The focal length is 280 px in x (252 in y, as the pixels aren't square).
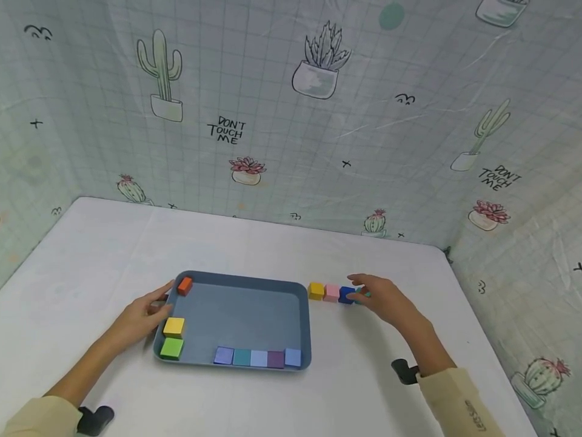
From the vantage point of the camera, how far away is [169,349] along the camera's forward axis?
1.517 ft

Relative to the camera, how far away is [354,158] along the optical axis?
0.635 meters

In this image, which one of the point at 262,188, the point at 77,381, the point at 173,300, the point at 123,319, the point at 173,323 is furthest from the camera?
the point at 262,188

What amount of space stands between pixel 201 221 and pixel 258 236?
15.2cm

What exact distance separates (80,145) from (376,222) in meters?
0.731

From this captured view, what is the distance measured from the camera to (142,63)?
1.544ft

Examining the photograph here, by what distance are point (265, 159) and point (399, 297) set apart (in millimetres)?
397

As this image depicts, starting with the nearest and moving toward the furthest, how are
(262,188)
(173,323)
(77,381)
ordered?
1. (77,381)
2. (173,323)
3. (262,188)

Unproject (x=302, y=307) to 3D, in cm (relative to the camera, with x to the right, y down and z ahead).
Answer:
(2.4, 21.0, 60.6)

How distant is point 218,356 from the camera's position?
48.9cm

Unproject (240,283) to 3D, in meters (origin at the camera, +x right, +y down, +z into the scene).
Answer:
(-0.109, 0.156, 0.610)

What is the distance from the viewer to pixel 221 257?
0.644 metres

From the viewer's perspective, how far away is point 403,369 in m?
0.468

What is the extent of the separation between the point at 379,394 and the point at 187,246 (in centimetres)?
49.9

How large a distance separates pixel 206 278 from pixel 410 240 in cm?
58.0

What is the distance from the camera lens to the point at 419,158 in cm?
63.9

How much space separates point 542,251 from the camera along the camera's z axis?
0.614m

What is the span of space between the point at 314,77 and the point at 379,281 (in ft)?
1.326

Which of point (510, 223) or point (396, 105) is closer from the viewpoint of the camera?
point (396, 105)

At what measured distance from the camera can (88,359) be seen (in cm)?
37.3

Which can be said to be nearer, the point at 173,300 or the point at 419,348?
the point at 419,348

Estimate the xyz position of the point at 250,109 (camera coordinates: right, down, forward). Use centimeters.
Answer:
(-7.7, -22.6, 53.5)

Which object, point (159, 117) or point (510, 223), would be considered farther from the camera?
point (510, 223)
